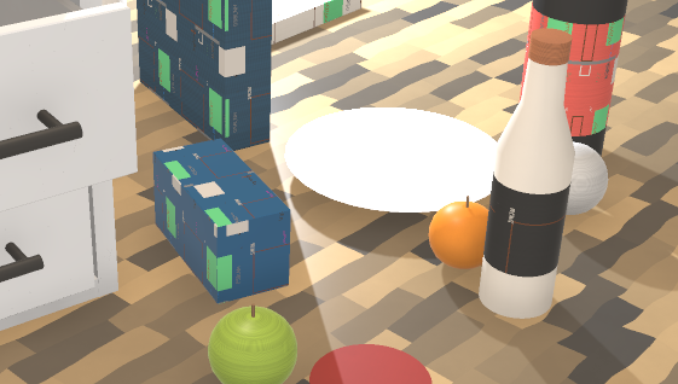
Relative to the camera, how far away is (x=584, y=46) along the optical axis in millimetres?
1136

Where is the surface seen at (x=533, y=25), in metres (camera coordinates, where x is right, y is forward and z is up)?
(0.184, 1.161, 0.157)

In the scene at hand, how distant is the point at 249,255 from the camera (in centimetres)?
97.3

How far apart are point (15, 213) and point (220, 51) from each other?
0.334 m

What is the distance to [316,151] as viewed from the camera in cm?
119.3

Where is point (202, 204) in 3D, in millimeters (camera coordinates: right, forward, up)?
(-109, 972, -10)

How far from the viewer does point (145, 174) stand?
1.162m

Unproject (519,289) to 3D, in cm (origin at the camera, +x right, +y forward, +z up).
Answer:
(14.2, 96.8, -7.7)

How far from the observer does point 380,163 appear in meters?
1.193

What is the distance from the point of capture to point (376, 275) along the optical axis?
1027 mm

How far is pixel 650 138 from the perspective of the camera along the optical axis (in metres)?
1.276

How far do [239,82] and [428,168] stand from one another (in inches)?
7.89

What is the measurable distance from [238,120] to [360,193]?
150 mm

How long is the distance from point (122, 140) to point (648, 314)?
45.4cm

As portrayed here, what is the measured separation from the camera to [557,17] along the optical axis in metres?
1.131

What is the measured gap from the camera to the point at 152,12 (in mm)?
1268

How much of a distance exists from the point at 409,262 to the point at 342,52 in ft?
1.492
